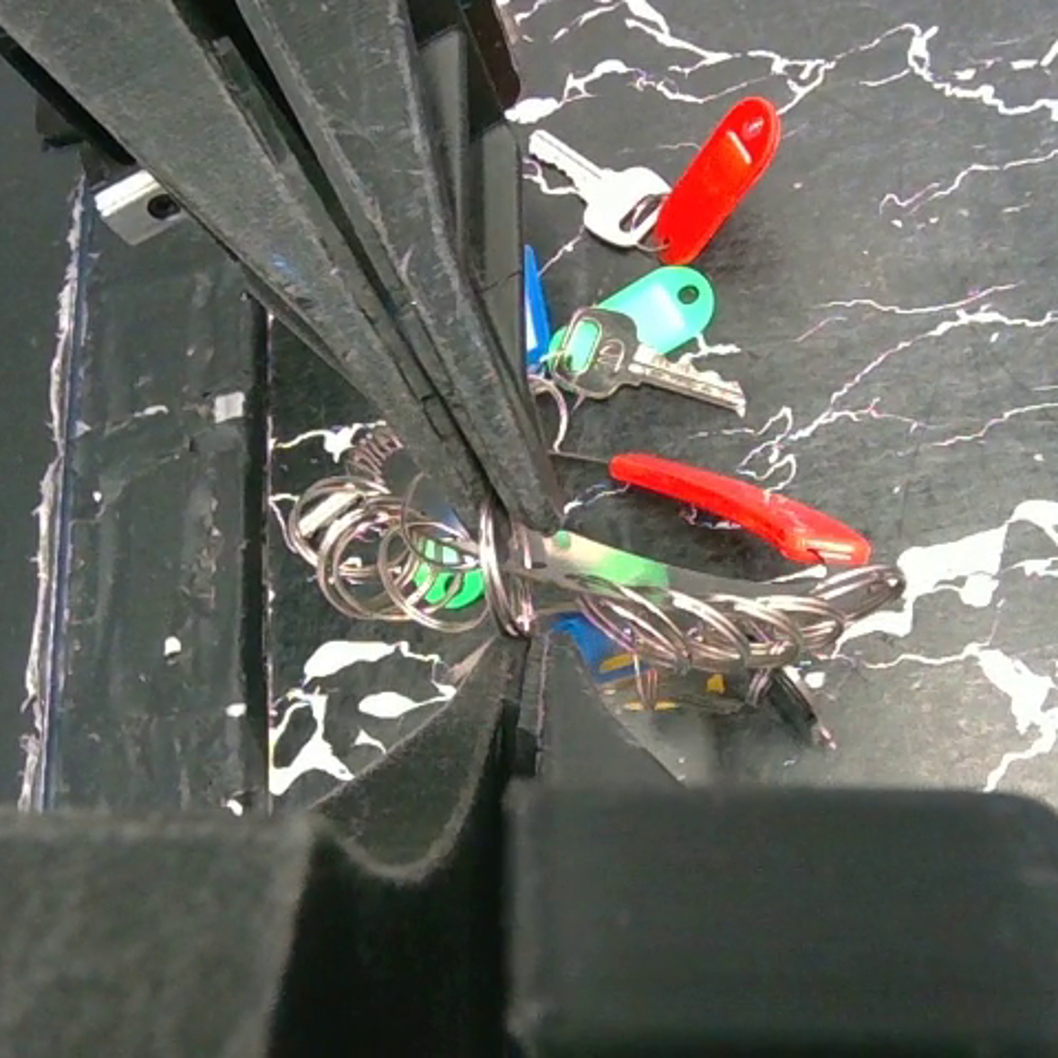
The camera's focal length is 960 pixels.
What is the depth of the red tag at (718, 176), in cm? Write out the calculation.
Physical span ≈ 4.7 cm
Edges: (659, 253), (773, 107)
Apparent span = sqrt((773 - 659)^2 + (253 - 107)^2) = 185 px
Depth = focal length * physical span / apparent span = 960 * 4.7 / 185 = 24.4 cm
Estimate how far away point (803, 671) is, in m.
0.229
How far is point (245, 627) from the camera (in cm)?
27.2
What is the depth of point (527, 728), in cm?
10.0
